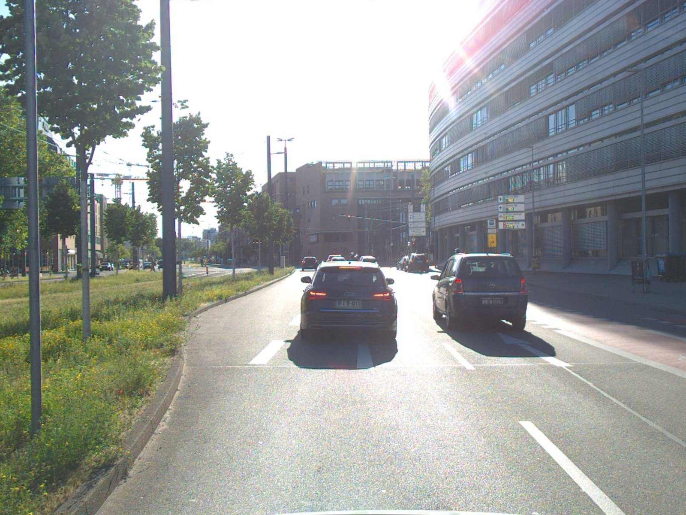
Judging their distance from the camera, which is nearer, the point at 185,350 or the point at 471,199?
the point at 185,350

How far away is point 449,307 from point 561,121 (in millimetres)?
33787

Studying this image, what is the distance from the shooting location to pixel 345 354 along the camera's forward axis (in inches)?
445

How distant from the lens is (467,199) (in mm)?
65465

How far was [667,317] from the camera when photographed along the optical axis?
1757 cm

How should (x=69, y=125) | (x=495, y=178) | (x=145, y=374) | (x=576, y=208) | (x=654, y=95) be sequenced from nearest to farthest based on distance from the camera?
(x=145, y=374)
(x=69, y=125)
(x=654, y=95)
(x=576, y=208)
(x=495, y=178)

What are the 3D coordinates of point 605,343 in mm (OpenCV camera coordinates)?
(4825, 1515, 12567)

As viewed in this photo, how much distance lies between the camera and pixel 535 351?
11555mm

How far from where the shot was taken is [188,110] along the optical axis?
22.9 metres

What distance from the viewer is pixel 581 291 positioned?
97.7 ft

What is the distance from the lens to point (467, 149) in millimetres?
65773

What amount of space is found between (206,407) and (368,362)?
11.9 feet

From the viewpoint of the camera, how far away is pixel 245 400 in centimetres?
757

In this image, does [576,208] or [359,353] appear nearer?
[359,353]

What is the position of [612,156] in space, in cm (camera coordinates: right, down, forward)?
(1541, -549, 3906)

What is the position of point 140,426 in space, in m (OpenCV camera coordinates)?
(-1.55, 1.23, 5.37)

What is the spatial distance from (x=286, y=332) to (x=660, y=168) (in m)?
26.9

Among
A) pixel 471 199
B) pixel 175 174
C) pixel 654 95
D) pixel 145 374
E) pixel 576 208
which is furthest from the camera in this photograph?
pixel 471 199

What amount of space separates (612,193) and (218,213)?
22.0 metres

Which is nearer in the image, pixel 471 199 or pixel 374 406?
pixel 374 406

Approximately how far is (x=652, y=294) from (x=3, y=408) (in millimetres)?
24740

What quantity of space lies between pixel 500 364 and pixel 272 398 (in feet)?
13.0

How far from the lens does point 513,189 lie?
53573 millimetres
